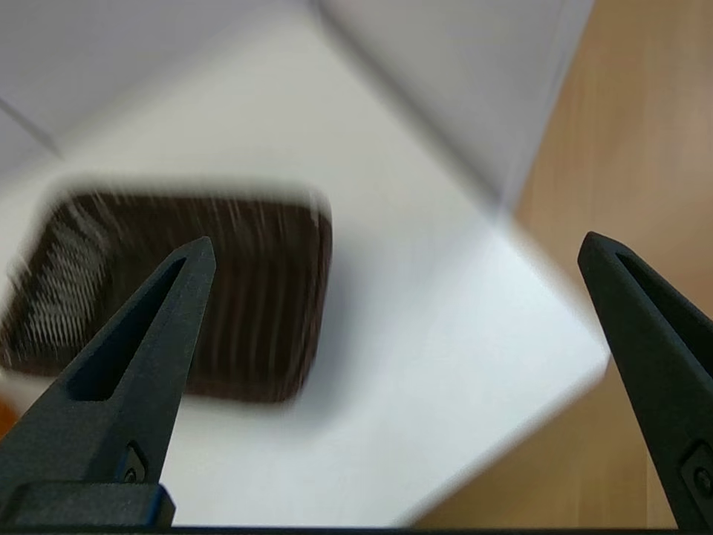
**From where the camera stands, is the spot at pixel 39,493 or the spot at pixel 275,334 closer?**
the spot at pixel 39,493

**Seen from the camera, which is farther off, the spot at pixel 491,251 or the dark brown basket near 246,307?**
the spot at pixel 491,251

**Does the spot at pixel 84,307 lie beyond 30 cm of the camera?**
yes

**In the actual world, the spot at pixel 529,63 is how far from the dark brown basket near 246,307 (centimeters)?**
37.9 cm

